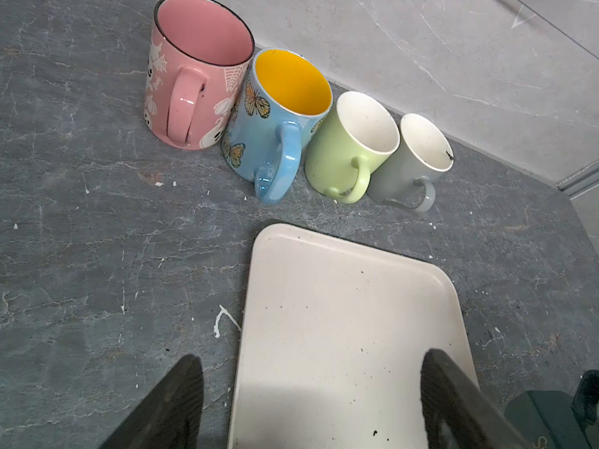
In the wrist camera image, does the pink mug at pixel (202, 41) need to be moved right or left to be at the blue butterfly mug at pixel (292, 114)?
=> Right.
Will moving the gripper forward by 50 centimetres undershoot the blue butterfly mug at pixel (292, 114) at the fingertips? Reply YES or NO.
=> NO.
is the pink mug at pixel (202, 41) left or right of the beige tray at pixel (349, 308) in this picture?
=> Left.
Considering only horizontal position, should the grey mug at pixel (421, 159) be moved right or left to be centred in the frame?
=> Left.
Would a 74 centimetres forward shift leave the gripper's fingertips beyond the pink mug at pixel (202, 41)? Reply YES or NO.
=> YES.
